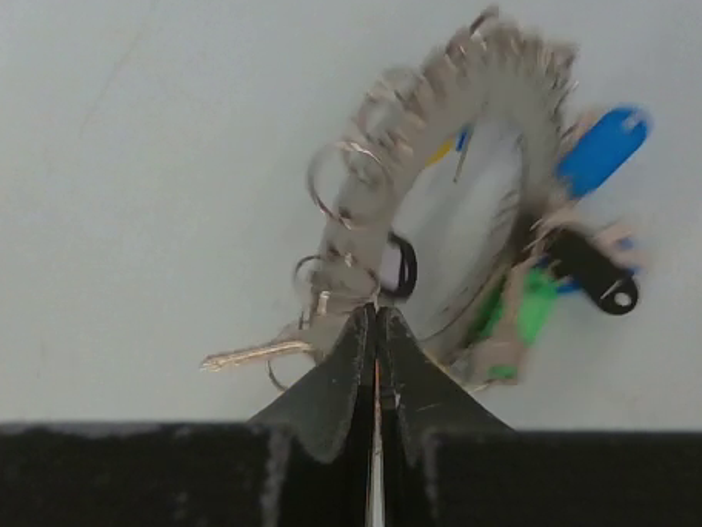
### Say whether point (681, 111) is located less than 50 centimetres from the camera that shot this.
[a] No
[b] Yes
b

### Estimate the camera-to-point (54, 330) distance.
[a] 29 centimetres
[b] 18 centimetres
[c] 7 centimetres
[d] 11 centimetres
a

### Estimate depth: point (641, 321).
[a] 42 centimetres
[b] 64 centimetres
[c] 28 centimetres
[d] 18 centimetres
c

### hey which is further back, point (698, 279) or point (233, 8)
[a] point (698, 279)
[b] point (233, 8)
b

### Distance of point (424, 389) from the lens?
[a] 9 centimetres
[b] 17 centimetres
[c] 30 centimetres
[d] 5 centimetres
a

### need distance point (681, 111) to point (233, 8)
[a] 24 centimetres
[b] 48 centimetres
a

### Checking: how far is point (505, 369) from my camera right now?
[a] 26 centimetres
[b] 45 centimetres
a

